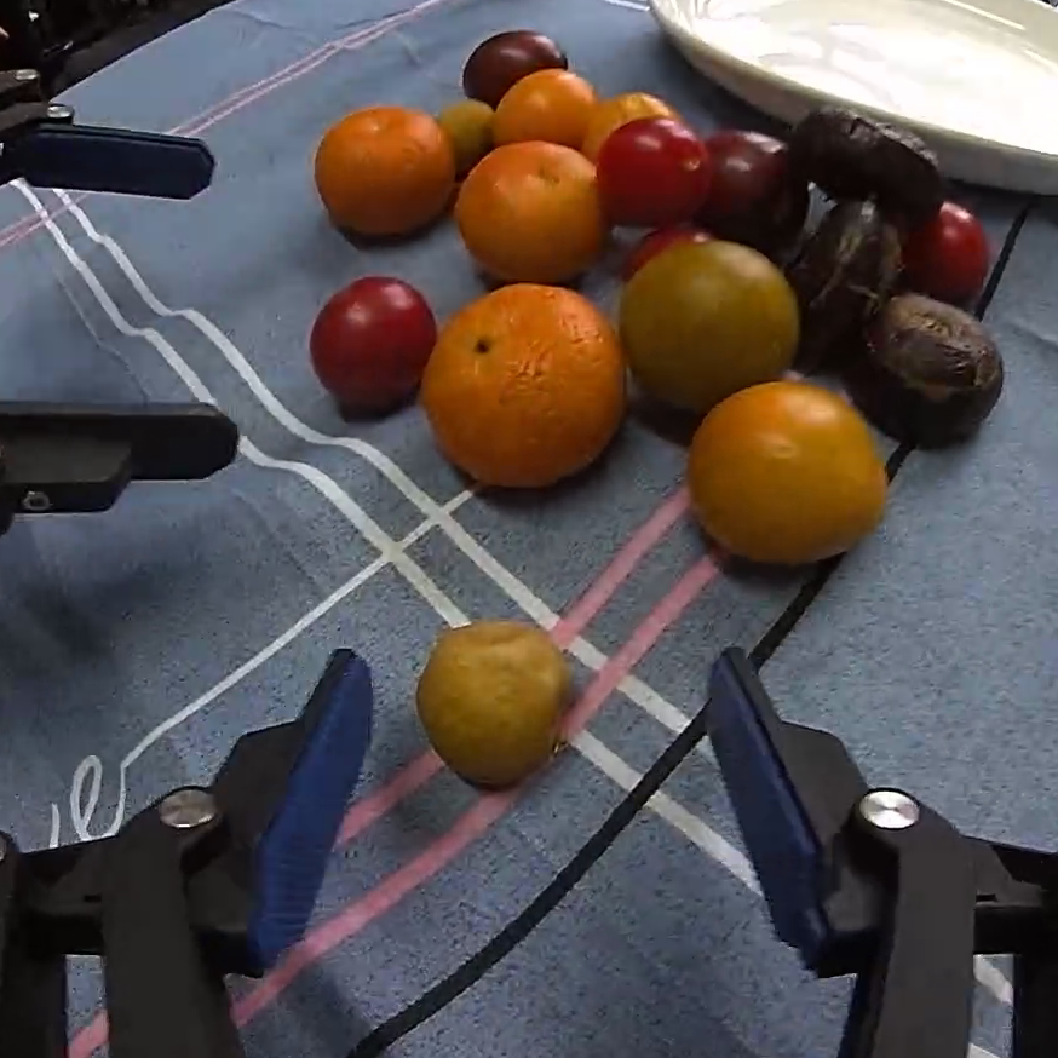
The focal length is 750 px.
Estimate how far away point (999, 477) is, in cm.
15.5
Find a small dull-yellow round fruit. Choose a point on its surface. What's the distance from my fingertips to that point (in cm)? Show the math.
Where the fingertips would meet: pixel (549, 681), depth ≈ 12.9 cm
Small dull-yellow round fruit: pixel (494, 699), depth ≈ 11.5 cm
Ahead = object depth - fingertip depth = 11.5 - 12.9 = -1.4 cm
Right of the fingertips ≈ -0.9 cm
Down from the fingertips ≈ -0.1 cm
Distance = √(ahead² + right² + down²) = √((-1.4)² + (-0.9)² + (-0.1)²) = 1.7 cm
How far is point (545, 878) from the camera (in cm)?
11.2
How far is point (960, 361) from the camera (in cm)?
15.1
